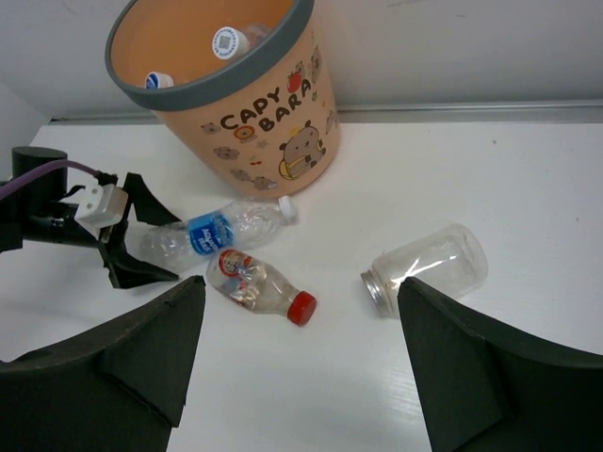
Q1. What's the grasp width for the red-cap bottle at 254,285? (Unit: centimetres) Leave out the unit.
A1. 6

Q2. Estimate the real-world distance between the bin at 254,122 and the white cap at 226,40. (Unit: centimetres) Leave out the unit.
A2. 9

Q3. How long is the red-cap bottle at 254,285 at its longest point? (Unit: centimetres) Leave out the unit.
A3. 16

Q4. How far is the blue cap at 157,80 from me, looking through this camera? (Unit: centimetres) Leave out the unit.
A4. 44

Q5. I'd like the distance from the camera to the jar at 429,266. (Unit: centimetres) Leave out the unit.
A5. 39

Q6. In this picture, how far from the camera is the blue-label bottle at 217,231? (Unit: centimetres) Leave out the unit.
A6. 52

